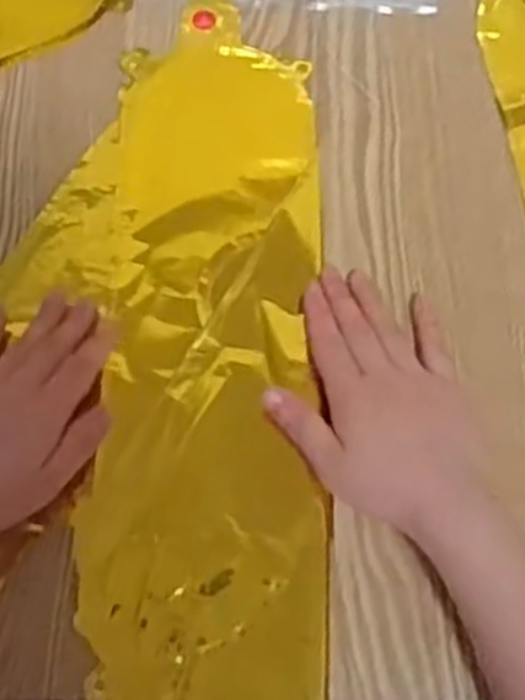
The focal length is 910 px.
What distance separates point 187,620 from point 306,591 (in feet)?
0.204

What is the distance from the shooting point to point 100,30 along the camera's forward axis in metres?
0.579

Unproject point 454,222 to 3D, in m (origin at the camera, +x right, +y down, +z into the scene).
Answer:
(0.115, -0.078, 0.555)

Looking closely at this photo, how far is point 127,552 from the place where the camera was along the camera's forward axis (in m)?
0.479

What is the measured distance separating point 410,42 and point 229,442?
11.40 inches

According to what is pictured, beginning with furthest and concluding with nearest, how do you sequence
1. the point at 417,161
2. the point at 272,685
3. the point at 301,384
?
the point at 417,161 > the point at 301,384 > the point at 272,685

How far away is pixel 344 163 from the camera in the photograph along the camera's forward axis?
56.0cm

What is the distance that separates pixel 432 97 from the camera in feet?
1.904

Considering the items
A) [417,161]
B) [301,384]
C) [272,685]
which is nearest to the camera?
[272,685]

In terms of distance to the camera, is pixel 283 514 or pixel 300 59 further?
pixel 300 59

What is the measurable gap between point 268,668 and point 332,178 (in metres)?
0.280

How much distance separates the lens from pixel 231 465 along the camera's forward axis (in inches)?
19.32

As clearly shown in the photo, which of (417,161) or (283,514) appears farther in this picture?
(417,161)

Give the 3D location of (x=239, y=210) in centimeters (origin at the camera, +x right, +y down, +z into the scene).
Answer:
(-1.4, -8.3, 54.0)

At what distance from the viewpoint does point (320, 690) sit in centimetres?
46.6

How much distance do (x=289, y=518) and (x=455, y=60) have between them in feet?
1.027

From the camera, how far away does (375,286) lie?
0.533m

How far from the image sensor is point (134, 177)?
543mm

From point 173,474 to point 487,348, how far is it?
19.0 cm

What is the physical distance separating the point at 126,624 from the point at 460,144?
13.62 inches

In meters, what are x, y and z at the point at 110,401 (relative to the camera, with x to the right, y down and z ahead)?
(-0.084, 0.028, 0.501)

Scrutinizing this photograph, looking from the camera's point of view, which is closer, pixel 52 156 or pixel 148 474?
pixel 148 474

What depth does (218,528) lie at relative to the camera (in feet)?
1.578
